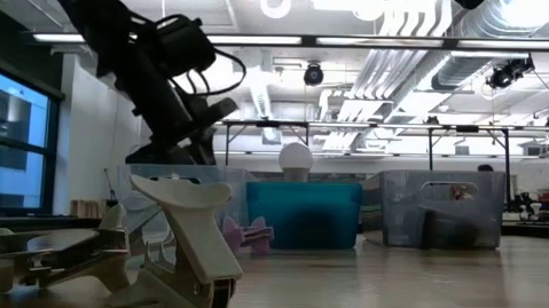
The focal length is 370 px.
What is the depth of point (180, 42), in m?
0.508
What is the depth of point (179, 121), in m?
0.503
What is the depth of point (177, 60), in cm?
50.8
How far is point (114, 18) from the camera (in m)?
0.464
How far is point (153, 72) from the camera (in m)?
0.491
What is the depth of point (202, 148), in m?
0.525
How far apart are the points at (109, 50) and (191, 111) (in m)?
0.132
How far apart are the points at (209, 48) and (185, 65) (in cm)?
4.4
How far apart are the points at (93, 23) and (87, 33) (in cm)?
2.9
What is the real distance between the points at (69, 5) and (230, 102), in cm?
22.5
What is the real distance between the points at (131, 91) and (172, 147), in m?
0.092
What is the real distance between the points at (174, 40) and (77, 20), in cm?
11.9
